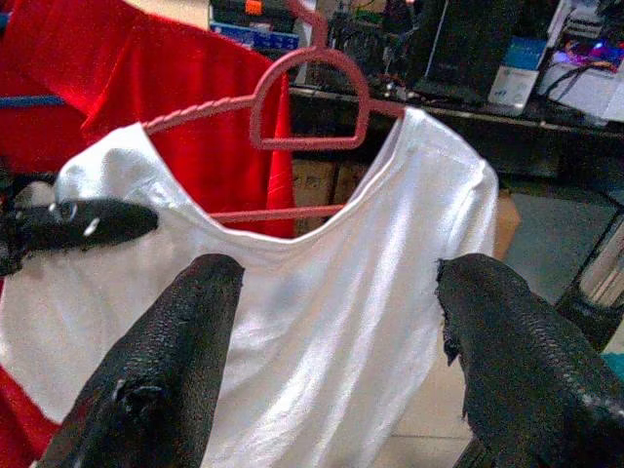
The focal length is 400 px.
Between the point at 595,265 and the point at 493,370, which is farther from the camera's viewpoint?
the point at 595,265

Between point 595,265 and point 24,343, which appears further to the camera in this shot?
point 24,343

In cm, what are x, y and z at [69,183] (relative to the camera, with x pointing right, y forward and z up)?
(-14.4, 23.3, 2.8)

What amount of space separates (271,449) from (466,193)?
0.980 feet

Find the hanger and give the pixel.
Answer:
(301, 92)

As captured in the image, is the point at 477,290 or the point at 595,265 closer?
the point at 477,290

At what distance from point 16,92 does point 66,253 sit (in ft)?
0.554

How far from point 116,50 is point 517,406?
0.370 meters

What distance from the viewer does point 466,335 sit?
8.9cm

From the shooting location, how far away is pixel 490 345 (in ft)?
0.255

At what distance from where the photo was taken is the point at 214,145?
0.391 meters

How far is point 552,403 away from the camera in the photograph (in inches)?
2.39

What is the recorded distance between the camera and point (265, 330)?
0.322 meters

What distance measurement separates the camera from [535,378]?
0.065 meters

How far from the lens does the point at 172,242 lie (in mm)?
265

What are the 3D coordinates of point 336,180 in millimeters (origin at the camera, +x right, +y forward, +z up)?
(79, 1292, 166)

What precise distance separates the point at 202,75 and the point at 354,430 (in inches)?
15.53

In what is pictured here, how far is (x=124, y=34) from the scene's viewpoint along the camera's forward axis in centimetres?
32.3
